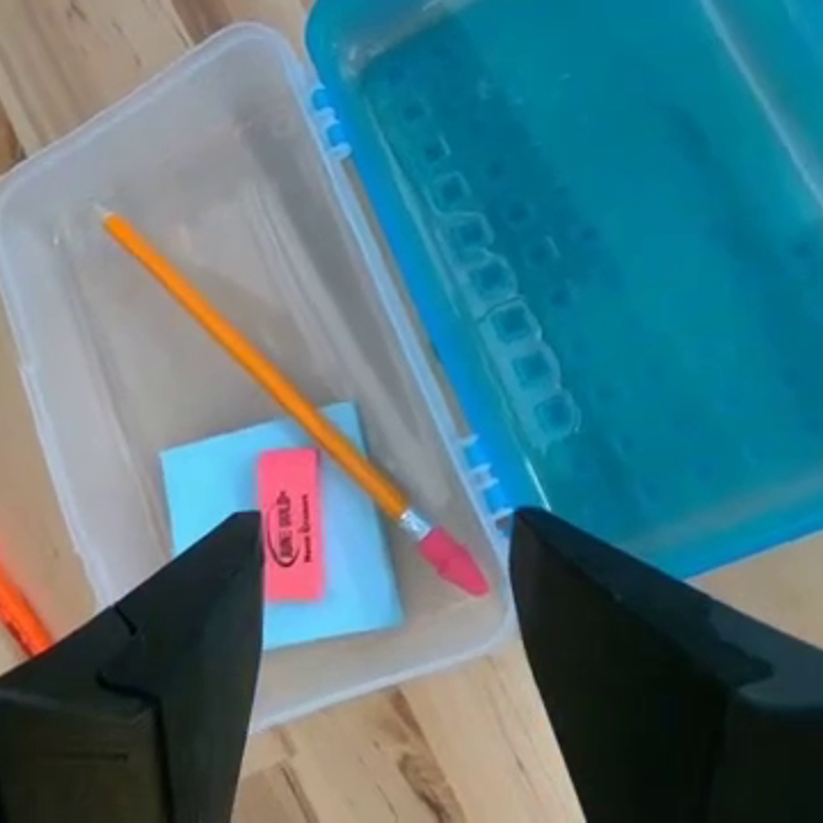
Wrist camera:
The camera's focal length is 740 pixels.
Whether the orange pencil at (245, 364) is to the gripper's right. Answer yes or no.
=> No.
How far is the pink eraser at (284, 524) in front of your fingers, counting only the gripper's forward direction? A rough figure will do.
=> 130 mm.
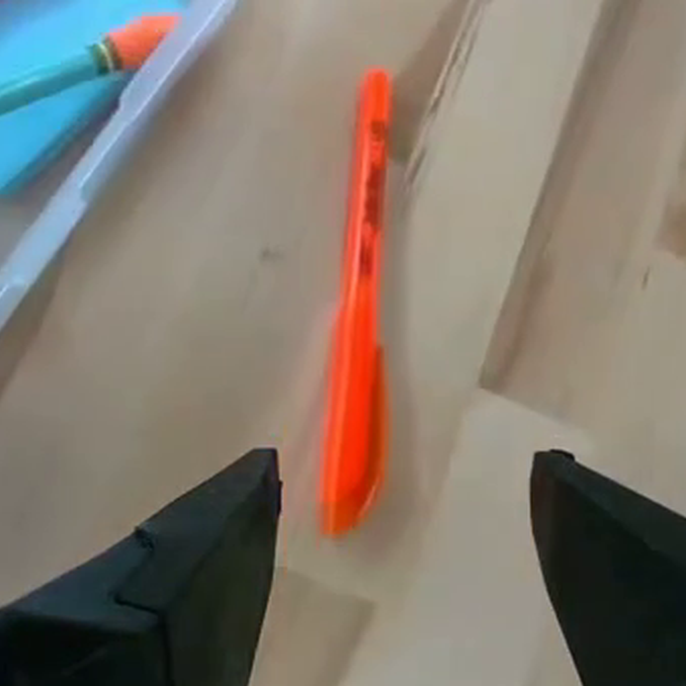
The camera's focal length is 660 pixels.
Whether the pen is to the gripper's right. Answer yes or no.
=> No.
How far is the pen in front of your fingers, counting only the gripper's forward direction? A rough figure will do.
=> 85 mm.
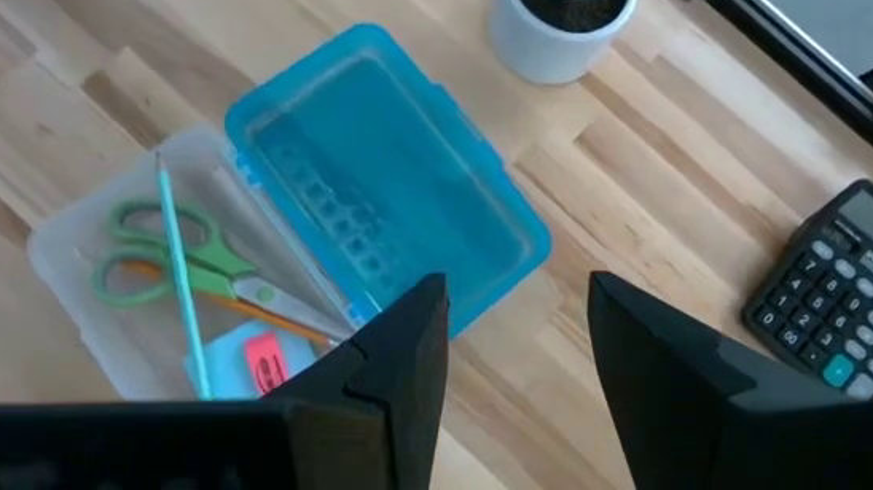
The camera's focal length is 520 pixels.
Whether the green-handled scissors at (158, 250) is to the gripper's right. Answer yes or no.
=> No.
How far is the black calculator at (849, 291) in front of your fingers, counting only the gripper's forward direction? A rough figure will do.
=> 249 mm.
